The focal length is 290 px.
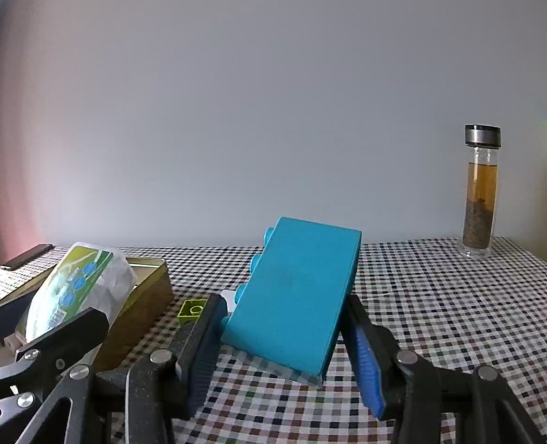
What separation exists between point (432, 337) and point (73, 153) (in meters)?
0.760

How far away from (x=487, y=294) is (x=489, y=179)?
7.33 inches

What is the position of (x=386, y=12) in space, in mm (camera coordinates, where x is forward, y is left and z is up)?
(379, -199, 380)

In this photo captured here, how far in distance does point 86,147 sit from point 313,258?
0.644 m

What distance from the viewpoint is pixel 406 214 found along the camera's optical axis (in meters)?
0.475

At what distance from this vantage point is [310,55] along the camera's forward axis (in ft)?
1.396

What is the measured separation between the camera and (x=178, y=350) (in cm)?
7.9

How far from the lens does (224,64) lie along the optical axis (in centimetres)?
44.9

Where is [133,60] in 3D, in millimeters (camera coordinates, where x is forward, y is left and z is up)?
(466, 290, 334)

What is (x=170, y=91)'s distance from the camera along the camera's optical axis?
47.6cm

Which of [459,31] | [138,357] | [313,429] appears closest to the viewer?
[313,429]

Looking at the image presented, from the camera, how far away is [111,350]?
0.708 feet

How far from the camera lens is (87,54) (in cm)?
47.3

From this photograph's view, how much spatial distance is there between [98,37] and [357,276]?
2.386 feet

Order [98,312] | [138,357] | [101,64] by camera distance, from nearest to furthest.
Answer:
[98,312]
[138,357]
[101,64]

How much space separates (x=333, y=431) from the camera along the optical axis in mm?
154

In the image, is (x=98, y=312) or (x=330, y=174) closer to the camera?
(x=98, y=312)

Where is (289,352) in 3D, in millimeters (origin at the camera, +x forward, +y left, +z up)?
(86, -5, -43)

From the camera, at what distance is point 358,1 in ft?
1.251

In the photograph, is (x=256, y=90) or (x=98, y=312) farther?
(x=256, y=90)

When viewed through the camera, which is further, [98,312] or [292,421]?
[292,421]

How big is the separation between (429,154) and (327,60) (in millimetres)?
243

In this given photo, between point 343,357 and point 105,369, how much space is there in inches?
8.66
